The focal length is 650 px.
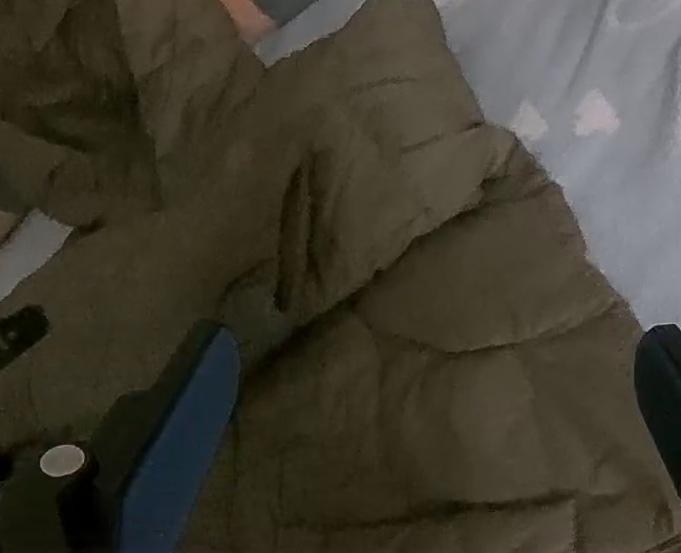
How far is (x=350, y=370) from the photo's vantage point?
318 mm

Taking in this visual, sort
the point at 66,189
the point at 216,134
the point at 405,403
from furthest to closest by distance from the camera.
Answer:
the point at 66,189 → the point at 216,134 → the point at 405,403

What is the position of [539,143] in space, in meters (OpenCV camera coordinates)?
(0.113, -0.075, 0.349)

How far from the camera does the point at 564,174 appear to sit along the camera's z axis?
0.329m

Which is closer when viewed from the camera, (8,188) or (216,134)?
(216,134)

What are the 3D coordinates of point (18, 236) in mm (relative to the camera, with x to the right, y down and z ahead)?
(-422, -35, 767)

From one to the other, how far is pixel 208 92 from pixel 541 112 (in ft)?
0.904

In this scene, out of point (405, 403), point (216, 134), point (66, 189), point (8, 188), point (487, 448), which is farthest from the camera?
point (8, 188)

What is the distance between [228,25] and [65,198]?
0.223 meters

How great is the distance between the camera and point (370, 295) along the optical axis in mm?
338

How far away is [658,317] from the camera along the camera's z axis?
10.32 inches

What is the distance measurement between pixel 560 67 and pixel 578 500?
26.4cm

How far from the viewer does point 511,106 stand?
0.375m

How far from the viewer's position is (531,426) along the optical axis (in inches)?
9.58

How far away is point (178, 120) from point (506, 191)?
298mm

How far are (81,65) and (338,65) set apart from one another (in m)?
0.290

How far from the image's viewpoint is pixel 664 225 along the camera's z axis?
0.278 meters

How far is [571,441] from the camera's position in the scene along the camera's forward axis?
229 mm

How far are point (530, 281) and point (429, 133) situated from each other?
0.101 m

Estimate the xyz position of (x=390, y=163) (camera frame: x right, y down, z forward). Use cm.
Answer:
(2.6, -5.9, 33.2)

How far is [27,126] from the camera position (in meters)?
0.548

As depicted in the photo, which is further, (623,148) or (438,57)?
(438,57)

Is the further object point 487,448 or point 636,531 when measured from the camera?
point 487,448
